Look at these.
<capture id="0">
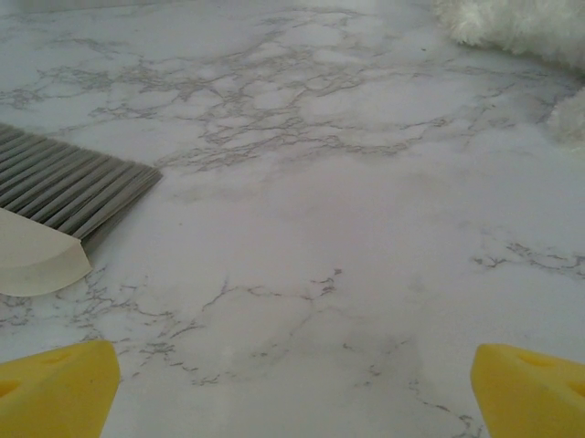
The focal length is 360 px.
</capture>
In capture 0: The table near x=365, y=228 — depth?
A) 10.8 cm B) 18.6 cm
B) 18.6 cm
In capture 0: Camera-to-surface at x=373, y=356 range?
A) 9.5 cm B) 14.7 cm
B) 14.7 cm
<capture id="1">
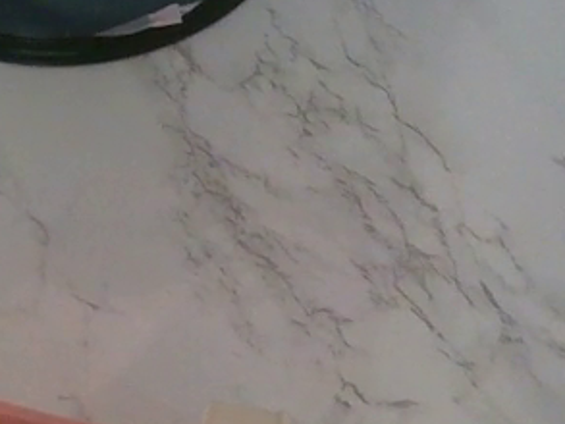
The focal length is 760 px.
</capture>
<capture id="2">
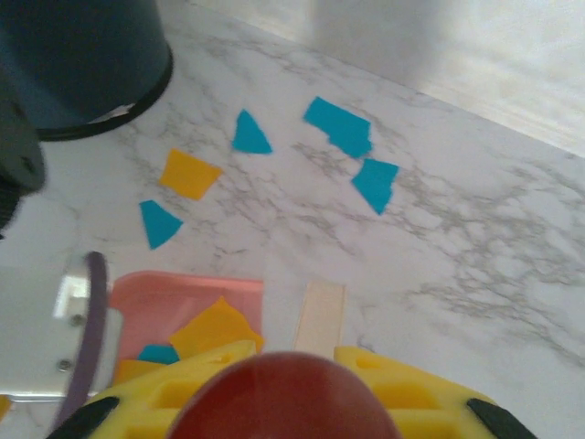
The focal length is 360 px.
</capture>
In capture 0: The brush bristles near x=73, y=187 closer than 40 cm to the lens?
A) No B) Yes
B) Yes
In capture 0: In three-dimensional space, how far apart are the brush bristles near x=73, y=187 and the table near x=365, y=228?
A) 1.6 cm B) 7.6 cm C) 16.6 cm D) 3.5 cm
C) 16.6 cm
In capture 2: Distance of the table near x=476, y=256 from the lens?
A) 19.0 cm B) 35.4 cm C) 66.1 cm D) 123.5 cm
B) 35.4 cm
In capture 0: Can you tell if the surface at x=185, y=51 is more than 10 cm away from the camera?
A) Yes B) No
A) Yes
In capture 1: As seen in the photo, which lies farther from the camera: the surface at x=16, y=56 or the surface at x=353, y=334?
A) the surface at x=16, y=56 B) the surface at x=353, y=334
A) the surface at x=16, y=56
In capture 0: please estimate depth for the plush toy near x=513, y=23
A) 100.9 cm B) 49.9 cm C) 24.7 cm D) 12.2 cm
C) 24.7 cm
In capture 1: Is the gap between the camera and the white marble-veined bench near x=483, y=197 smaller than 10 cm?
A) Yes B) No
B) No
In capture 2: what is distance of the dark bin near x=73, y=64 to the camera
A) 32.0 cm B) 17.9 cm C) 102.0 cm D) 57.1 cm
A) 32.0 cm
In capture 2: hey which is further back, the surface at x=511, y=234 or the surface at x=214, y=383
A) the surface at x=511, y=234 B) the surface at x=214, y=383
A) the surface at x=511, y=234
